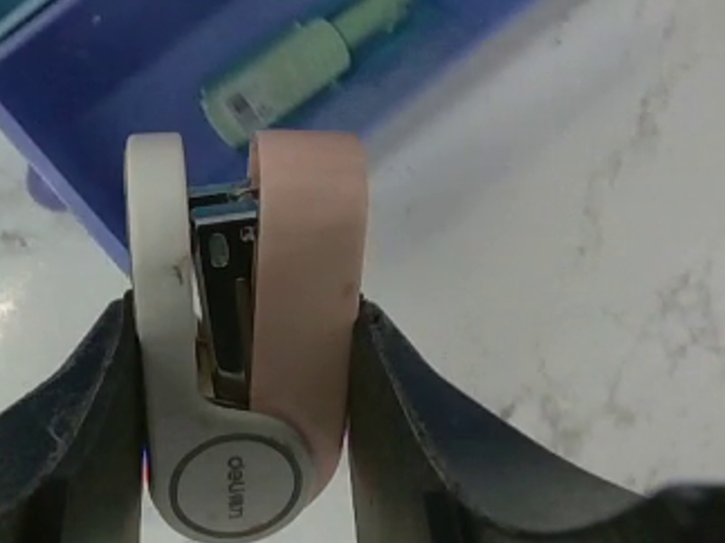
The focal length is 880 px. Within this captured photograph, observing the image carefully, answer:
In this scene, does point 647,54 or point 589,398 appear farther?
point 589,398

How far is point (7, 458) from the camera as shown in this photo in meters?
0.083

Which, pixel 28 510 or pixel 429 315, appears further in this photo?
pixel 429 315

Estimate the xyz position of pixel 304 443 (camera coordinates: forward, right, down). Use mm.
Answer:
(141, -10, 27)

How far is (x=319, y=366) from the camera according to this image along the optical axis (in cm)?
13.7

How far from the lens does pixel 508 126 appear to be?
31.4cm

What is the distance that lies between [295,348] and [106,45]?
0.171 meters

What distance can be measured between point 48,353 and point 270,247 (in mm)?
189

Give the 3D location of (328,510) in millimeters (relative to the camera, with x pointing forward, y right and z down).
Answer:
(331, -13, 87)

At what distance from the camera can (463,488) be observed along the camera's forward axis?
7.8 centimetres

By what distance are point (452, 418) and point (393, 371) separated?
0.016 metres

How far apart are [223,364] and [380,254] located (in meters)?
0.181

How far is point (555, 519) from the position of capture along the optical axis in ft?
0.221

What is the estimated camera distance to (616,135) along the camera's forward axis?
326mm

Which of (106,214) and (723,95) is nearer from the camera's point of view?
(106,214)

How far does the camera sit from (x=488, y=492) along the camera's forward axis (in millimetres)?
76

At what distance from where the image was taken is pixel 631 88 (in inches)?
12.71
